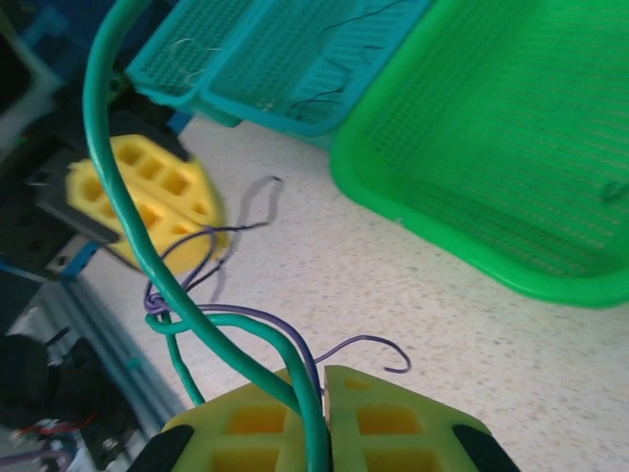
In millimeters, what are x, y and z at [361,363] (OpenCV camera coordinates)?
(41, 113, 353)

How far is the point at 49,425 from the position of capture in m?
0.49

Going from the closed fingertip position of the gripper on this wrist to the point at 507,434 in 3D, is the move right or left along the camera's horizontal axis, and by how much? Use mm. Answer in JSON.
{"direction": "right", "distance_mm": 138}

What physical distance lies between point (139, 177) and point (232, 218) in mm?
374

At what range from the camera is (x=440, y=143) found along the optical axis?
40.4 cm

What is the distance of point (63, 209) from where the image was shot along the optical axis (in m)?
0.15

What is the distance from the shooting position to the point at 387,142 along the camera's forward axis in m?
0.38

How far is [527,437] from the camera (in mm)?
271

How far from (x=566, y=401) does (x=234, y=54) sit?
52.3 cm

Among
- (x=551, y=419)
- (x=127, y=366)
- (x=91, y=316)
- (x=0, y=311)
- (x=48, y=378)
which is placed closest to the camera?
(x=551, y=419)

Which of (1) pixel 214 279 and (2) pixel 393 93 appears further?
(1) pixel 214 279

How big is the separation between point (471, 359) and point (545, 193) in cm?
15.8

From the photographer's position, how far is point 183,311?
0.07 metres

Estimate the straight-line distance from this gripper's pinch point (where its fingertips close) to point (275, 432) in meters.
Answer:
0.02

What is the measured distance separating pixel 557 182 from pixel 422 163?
4.95 inches

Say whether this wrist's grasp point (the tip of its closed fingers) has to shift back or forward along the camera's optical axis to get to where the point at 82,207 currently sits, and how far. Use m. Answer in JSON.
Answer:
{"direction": "forward", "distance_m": 0.055}

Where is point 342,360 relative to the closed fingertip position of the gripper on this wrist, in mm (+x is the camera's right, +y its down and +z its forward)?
(24, 79, 270)

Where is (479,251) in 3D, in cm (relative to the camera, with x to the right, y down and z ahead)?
(10.6, 0.7, 24.8)

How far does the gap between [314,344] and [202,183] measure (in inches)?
10.31

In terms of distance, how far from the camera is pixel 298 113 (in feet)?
1.79

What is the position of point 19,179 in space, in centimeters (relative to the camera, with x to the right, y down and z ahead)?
(-12.1, -2.5, 15.5)

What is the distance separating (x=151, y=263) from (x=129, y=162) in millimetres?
113

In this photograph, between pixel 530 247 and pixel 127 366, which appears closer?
pixel 530 247

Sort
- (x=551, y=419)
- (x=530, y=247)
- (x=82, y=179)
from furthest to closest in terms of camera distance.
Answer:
(x=530, y=247) > (x=551, y=419) > (x=82, y=179)

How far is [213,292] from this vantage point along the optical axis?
48.2 cm

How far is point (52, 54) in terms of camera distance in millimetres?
604

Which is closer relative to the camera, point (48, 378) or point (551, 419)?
point (551, 419)
